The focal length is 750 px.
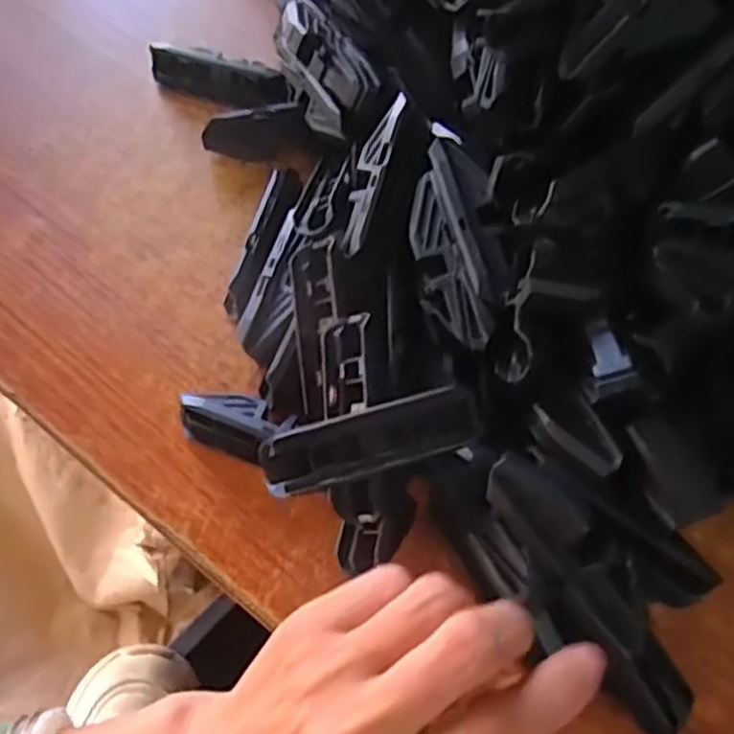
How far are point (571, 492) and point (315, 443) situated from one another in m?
0.086

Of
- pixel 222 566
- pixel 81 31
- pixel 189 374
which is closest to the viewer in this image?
pixel 222 566

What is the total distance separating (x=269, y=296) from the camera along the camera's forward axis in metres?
0.310

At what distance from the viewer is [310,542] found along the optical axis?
0.934 feet

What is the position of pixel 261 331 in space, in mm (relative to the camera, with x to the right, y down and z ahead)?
(-43, -15, 304)

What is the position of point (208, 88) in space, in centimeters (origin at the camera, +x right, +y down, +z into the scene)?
(-8.0, -14.1, 37.9)

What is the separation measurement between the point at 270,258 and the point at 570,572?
0.564ft

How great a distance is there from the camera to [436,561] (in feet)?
0.909

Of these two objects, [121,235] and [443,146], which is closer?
[443,146]

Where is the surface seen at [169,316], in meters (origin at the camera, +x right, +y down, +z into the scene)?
(-0.087, -0.022, 0.328)

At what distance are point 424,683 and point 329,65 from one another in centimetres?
25.0

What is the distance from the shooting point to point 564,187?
24.5cm

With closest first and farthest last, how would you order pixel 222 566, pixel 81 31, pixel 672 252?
1. pixel 672 252
2. pixel 222 566
3. pixel 81 31

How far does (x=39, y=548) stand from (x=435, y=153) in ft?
2.373

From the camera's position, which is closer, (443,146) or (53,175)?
(443,146)

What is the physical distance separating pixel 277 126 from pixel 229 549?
0.641ft

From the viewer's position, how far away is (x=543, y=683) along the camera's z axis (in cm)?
20.1

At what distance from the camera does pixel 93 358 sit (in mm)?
320

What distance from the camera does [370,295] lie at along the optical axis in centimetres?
29.0

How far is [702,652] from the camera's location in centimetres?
26.7

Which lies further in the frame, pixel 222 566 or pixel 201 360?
pixel 201 360

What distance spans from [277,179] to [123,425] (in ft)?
0.414

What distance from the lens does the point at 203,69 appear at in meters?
0.374
